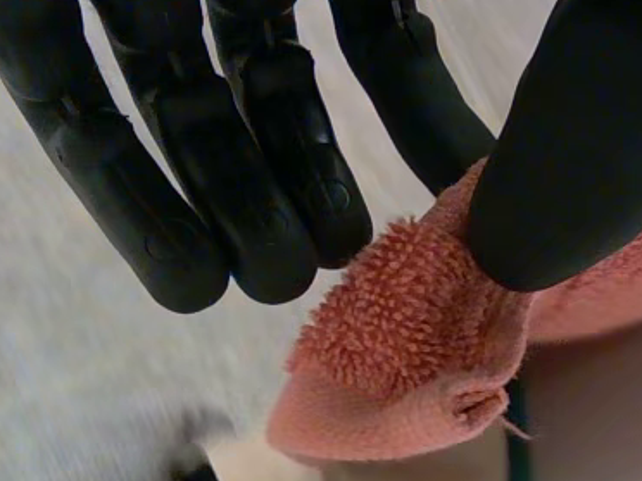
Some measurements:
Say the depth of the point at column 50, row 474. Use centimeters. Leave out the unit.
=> 19.3
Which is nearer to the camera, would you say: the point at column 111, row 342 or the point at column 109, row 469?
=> point at column 109, row 469
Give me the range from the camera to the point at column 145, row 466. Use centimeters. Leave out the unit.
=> 21.0
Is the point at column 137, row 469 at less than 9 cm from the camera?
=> No.
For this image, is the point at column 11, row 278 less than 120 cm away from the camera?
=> Yes.
